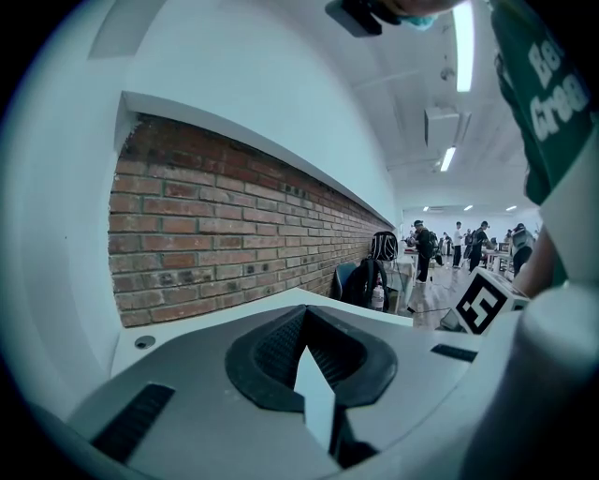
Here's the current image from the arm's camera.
Prompt: Please tell me whether pixel <426, 181> or pixel <421, 294> is farther from the camera.
Response: I think pixel <426, 181>.

Prompt: Give me the depth of pixel <358, 163>.
Response: About 1.28 m.

Prompt: How far back from the lens is pixel <240, 171>?
Response: The camera is 0.55 m from pixel <240, 171>.

Prompt: I want to know how far pixel <207, 291> is from the camera.
Response: Estimated at 0.45 m.

Prompt: Depth estimate for pixel <235, 289>, please.
Response: 0.54 m.

